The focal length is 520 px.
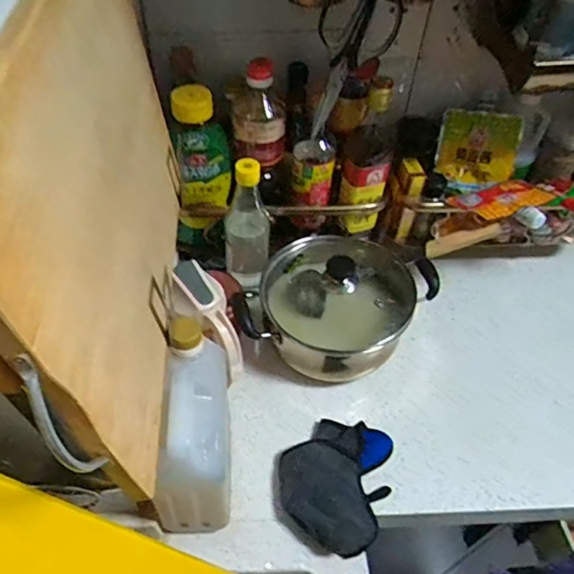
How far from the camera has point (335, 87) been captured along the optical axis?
653 mm

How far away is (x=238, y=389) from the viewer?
0.736 m

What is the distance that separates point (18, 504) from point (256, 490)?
336 mm

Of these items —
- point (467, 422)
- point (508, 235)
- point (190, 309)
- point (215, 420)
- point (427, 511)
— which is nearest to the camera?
point (215, 420)

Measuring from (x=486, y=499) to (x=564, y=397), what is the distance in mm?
219

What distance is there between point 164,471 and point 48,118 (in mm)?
313

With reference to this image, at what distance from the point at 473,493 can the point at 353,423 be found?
167 mm

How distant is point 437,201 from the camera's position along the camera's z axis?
811mm

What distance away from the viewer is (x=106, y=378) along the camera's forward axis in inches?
13.00

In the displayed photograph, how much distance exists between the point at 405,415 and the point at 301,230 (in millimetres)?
321

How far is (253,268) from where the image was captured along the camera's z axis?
0.794 m

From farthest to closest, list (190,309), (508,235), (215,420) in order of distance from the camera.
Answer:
(508,235) > (190,309) > (215,420)

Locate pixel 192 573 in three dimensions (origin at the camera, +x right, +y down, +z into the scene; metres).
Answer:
(-0.095, 0.287, 0.502)

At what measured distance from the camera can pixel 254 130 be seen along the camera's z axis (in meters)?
0.706

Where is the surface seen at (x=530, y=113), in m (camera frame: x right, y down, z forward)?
(0.340, -0.243, 0.768)

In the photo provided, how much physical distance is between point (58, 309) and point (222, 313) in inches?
12.83

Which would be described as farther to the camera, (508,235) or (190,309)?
(508,235)

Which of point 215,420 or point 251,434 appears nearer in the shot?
point 215,420

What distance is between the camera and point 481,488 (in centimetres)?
66.2

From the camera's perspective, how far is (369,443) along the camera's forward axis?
68.0cm

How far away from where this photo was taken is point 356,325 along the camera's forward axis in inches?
30.15

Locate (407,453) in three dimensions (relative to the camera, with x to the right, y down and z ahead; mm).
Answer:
(158, 220, 688)

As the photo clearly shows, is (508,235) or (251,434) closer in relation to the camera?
(251,434)
